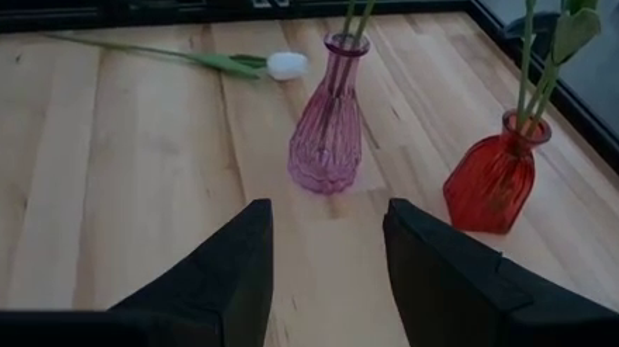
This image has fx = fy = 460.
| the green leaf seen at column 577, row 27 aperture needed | 0.7 inches |
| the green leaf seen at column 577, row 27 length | 1.1 inches |
